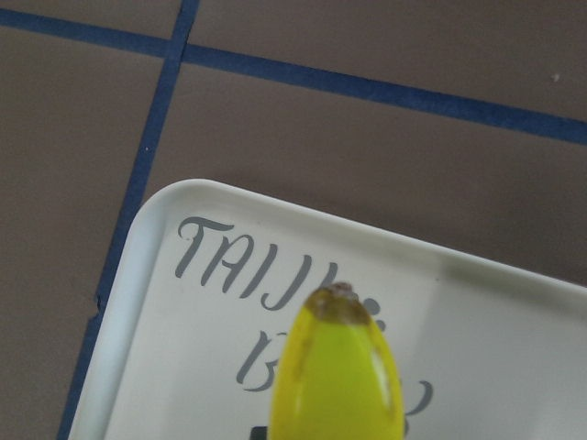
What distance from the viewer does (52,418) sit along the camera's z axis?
0.701ft

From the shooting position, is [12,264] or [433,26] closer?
[433,26]

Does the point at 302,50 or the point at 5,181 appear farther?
the point at 5,181

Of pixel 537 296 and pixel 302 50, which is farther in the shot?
pixel 302 50

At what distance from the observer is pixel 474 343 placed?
0.17 metres

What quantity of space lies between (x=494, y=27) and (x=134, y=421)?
0.24 meters

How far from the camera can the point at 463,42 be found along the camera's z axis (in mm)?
188

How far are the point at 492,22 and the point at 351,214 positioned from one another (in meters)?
0.10

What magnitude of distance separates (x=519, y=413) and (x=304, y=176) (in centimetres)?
13.2

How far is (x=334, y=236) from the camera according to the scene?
0.19 metres

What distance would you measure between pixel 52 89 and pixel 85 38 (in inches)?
1.31

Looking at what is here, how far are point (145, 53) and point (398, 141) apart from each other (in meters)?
0.14

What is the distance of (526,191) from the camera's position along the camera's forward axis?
0.18 metres

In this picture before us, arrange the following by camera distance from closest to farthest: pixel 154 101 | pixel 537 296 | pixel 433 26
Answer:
pixel 537 296 < pixel 433 26 < pixel 154 101

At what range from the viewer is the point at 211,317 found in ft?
0.65

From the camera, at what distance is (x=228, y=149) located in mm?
207

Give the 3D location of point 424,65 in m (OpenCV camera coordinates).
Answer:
(0.058, -0.070, 0.191)

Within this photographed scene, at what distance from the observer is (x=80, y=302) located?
217 millimetres

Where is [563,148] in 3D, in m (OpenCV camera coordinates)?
(0.111, -0.031, 0.175)

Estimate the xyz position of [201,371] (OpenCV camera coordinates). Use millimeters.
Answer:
(-43, 69, 197)

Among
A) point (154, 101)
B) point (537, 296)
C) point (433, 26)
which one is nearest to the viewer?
point (537, 296)

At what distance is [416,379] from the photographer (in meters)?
0.18

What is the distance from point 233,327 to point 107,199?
0.09 m
